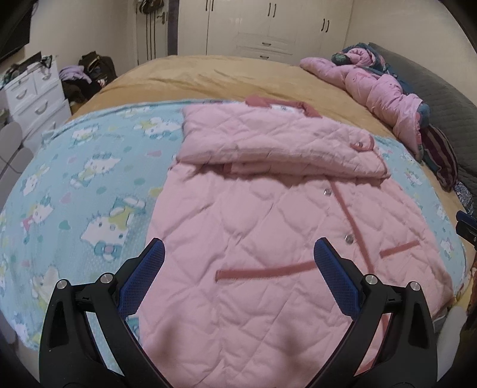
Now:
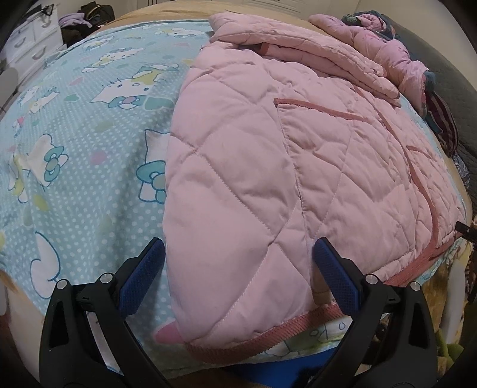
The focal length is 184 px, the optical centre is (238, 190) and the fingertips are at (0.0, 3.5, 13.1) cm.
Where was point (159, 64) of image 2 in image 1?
[130, 197]
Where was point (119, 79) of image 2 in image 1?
[99, 214]
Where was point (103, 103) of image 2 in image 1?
[90, 246]
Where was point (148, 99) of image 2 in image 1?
[123, 251]
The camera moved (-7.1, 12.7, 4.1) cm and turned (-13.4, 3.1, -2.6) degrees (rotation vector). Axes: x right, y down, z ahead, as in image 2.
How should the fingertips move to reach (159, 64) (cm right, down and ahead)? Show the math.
Same point in image 1: (130, 197)
Lens distortion: too large to triangulate
Depth ≈ 20.4 cm
Right of the camera ≈ -11.5 cm
Down from the camera ≈ -18.3 cm
From the fingertips = (right, down, depth) - fingertips = (-11.5, -18.3, 20.4) - (0.0, 3.5, 13.1) = (-11.5, -21.8, 7.3) cm
Between the fingers? no
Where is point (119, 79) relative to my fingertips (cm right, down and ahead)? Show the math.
Same point in image 1: (99, 214)
Lens distortion: too large to triangulate
Depth ≈ 17.8 cm
Right of the camera ≈ -16.2 cm
Down from the camera ≈ -15.1 cm
From the fingertips = (right, down, depth) - fingertips = (-16.2, -15.1, 17.8) - (0.0, 3.5, 13.1) = (-16.2, -18.6, 4.7) cm
Between the fingers? no
